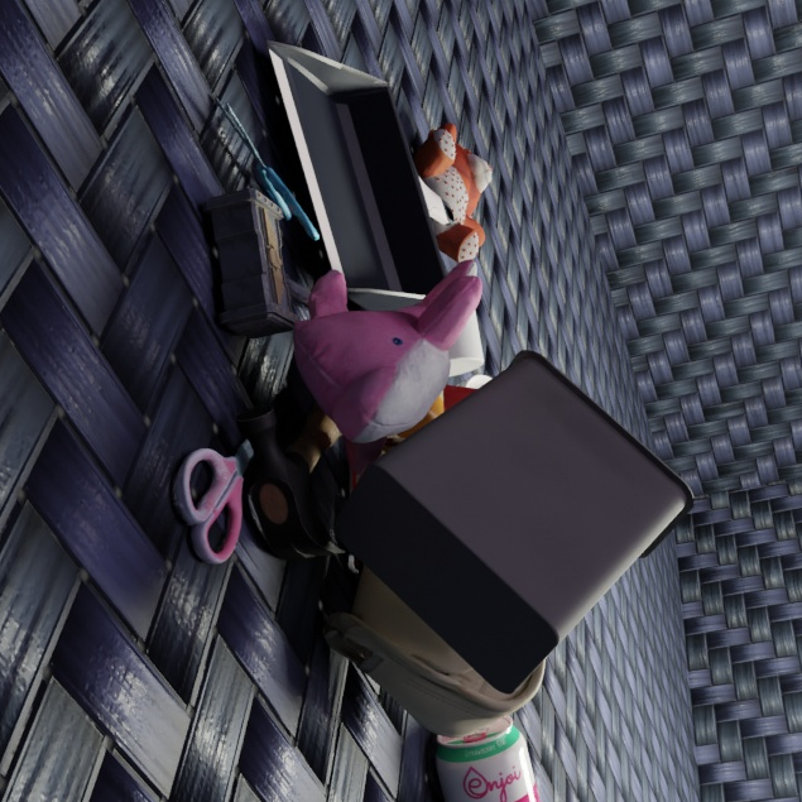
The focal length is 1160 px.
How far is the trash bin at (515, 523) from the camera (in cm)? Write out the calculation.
Opposite edges: (602, 409), (408, 609)
True size across the view: about 21.5 cm
Size in the image = sqrt((602 - 408)^2 + (609 - 409)^2) = 279 px
Distance = focal length * true size / size in the image = 1160 * 21.5 / 279 = 89.4 cm
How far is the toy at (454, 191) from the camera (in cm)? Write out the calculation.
Opposite edges: (439, 126), (476, 257)
True size across the view: about 16.8 cm
Size in the image = sqrt((476 - 439)^2 + (257 - 126)^2) = 136 px
Distance = focal length * true size / size in the image = 1160 * 16.8 / 136 = 143.3 cm
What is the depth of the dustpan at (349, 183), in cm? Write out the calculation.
Opposite edges: (270, 43), (426, 292)
True size across the view: about 28.2 cm
Size in the image = sqrt((426 - 270)^2 + (292 - 43)^2) = 294 px
Distance = focal length * true size / size in the image = 1160 * 28.2 / 294 = 111.3 cm
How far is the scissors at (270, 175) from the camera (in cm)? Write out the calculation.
Opposite edges: (216, 98), (319, 241)
True size across the view: about 14.1 cm
Size in the image = sqrt((319 - 216)^2 + (241 - 98)^2) = 176 px
Distance = focal length * true size / size in the image = 1160 * 14.1 / 176 = 92.9 cm
